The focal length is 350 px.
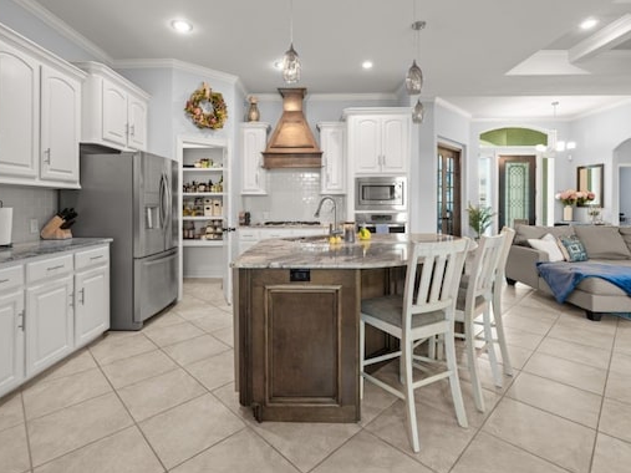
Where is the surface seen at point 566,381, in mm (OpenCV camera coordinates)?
(1660, 960, 2434)

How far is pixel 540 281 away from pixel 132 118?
203 inches

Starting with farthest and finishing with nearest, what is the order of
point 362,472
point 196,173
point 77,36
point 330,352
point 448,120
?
point 448,120 > point 196,173 > point 77,36 > point 330,352 > point 362,472

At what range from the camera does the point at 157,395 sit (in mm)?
2194

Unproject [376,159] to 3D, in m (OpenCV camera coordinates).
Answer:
(0.84, -1.07, 4.99)

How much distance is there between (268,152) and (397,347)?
11.4ft

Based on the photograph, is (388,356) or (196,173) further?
(196,173)

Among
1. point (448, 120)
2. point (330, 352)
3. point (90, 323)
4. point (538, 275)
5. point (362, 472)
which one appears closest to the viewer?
point (362, 472)

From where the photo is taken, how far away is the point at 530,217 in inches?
320

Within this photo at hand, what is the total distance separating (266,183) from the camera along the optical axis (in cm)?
553

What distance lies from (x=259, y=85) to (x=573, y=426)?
199 inches

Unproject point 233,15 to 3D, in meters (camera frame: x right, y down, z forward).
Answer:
(-0.79, -2.10, 3.31)

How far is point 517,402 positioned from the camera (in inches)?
84.9

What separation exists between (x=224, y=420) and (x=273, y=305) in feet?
2.28

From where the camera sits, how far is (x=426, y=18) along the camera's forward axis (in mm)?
3384

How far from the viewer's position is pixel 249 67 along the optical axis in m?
4.53

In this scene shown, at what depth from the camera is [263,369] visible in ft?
6.20

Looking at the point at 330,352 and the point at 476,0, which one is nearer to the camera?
the point at 330,352

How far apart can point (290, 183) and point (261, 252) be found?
11.7 ft

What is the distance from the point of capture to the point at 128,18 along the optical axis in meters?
3.30

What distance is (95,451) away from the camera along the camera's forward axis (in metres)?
1.67

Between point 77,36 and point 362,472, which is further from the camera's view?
point 77,36

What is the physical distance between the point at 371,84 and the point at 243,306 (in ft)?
14.2
